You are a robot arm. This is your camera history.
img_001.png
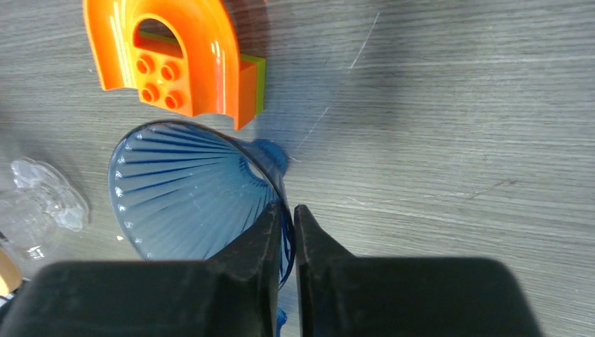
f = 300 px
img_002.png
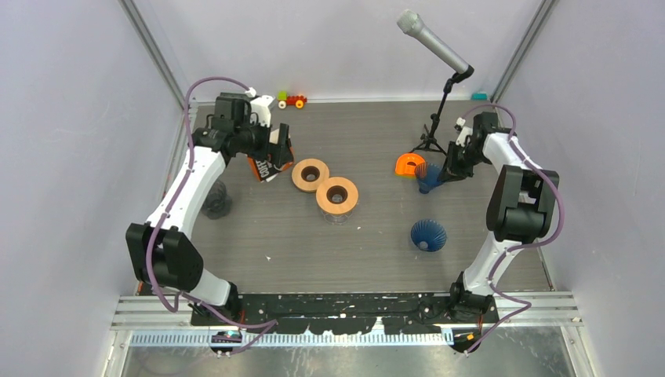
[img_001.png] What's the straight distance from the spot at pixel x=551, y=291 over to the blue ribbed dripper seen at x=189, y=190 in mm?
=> 220 mm
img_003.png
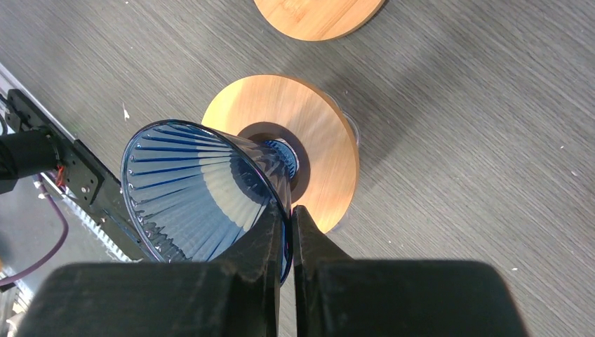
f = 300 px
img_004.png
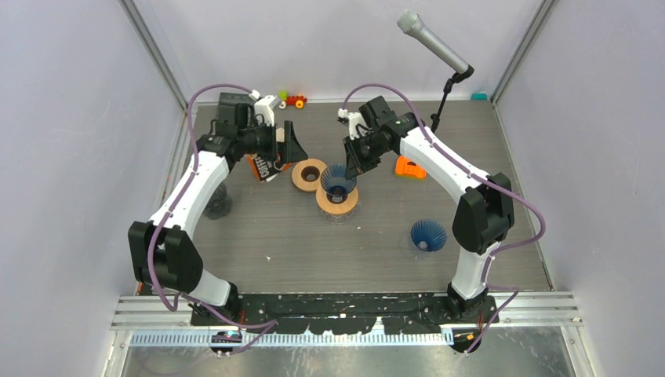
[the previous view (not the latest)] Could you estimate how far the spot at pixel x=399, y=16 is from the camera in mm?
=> 231 mm
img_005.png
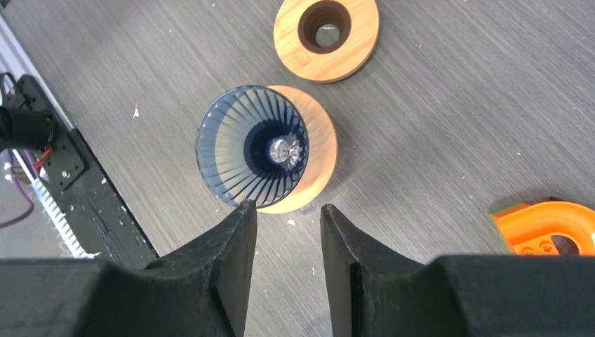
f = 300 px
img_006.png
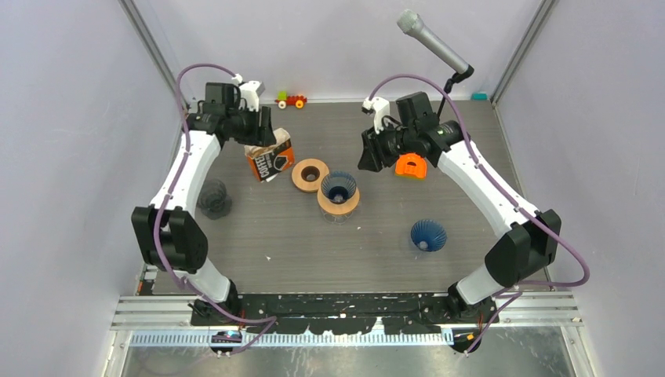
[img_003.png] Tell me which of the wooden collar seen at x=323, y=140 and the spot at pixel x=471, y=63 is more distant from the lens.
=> the spot at pixel x=471, y=63
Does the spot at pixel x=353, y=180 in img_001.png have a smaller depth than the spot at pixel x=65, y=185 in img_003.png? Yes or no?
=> yes
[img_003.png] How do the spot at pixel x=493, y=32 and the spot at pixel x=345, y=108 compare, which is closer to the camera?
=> the spot at pixel x=493, y=32
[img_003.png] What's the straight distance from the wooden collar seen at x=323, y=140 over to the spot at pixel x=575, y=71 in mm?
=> 178 mm
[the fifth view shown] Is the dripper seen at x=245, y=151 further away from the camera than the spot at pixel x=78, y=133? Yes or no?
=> no
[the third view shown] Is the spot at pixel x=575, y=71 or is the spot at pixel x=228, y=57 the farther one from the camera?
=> the spot at pixel x=228, y=57
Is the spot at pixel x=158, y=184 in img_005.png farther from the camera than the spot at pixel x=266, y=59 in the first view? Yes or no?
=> yes
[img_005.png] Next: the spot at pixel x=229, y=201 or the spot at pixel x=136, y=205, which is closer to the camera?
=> the spot at pixel x=229, y=201
